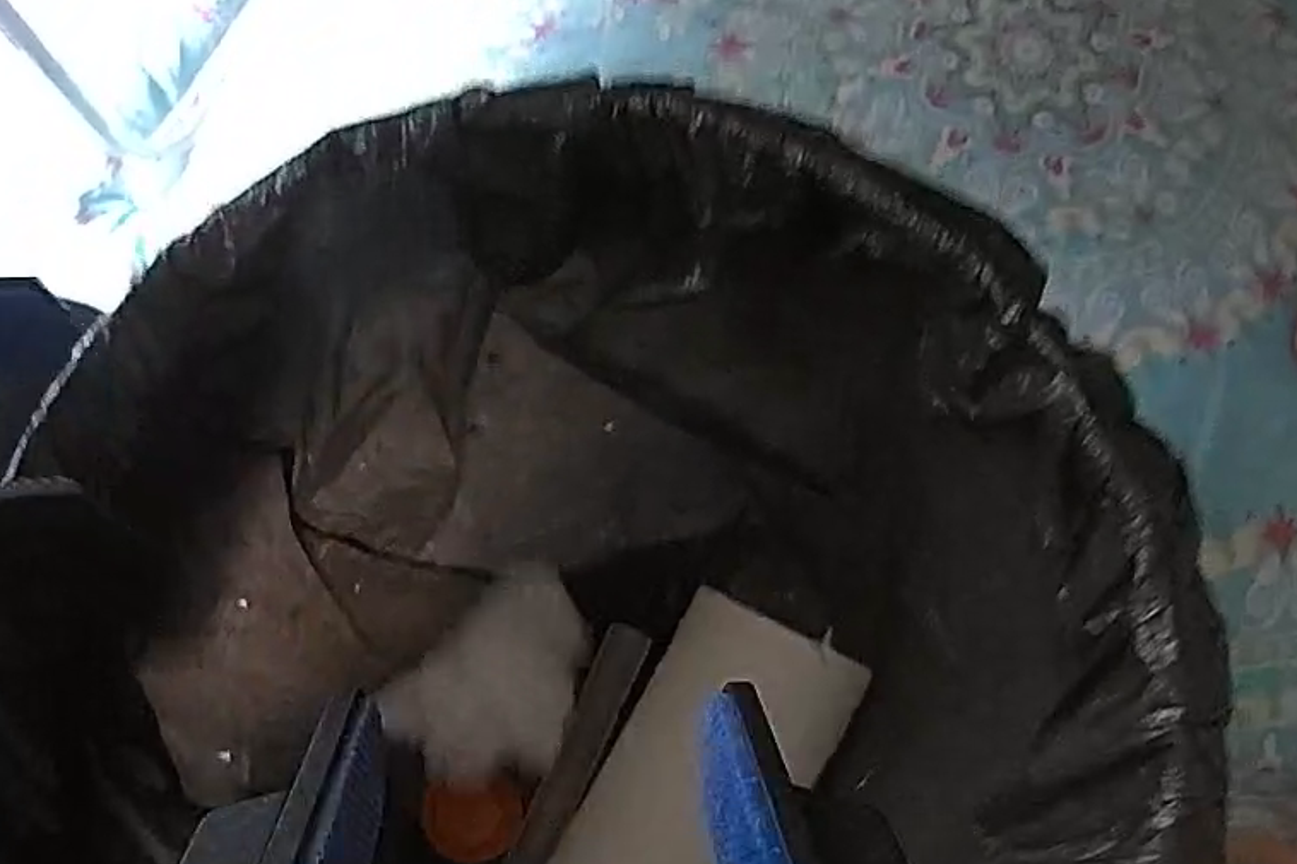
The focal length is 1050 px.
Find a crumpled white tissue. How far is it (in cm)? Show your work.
Pixel: (488, 680)
Opposite edges: (426, 766), (582, 620)
Size in the image = √((582 - 426)² + (766 - 620)²) = 214 px
Physical size ≈ 6.2 cm
Distance = focal length × physical size / size in the image = 1050 × 6.2 / 214 = 30.4 cm
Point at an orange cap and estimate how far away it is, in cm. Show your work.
Pixel: (469, 815)
Opposite edges: (422, 825), (525, 817)
Size in the image = √((525 - 422)² + (825 - 817)²) = 103 px
Physical size ≈ 3.0 cm
Distance = focal length × physical size / size in the image = 1050 × 3.0 / 103 = 30.6 cm
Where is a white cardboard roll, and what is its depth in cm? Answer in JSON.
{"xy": [656, 808], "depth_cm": 27.2}
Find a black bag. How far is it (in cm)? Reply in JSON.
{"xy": [1109, 449], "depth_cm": 12.6}
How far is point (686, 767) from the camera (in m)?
0.272
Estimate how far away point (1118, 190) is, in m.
0.295
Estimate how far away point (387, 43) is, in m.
0.431
